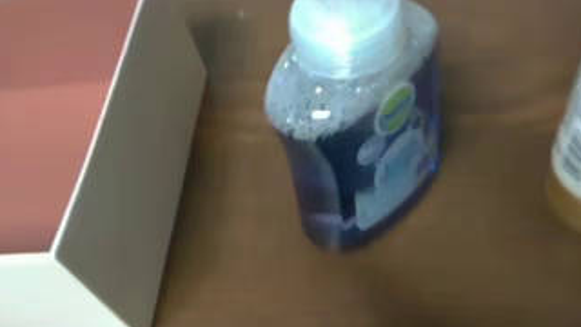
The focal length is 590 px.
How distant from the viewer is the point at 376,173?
0.831 feet

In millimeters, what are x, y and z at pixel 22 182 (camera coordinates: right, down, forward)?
(-171, 12, 369)

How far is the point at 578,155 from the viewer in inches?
9.70

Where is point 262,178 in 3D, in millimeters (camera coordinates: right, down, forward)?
(-16, 9, 334)

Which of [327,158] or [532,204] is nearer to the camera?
[327,158]

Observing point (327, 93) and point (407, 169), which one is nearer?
point (327, 93)

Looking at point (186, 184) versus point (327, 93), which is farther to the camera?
point (186, 184)

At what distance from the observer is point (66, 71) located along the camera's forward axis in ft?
1.33

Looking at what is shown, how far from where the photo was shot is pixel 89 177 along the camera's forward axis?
23.9 centimetres

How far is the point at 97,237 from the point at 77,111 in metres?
0.18

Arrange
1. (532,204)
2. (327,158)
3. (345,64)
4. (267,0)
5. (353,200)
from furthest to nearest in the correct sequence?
(267,0) → (532,204) → (353,200) → (327,158) → (345,64)

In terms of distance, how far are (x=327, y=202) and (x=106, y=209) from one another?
0.316 ft

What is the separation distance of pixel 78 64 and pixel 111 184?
0.17 metres

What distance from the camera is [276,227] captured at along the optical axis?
1.026 feet

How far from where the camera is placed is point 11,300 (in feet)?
0.82

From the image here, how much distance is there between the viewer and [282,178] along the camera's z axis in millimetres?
331

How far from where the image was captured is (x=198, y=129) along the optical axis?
0.37 metres

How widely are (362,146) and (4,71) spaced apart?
0.29 meters

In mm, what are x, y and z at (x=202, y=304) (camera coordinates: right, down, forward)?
(-45, 71, 293)

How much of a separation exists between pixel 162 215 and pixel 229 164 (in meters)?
0.06

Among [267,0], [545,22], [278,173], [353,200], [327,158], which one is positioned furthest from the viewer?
[267,0]

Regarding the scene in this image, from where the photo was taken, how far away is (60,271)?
0.720ft

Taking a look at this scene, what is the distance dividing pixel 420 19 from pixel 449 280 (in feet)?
0.40
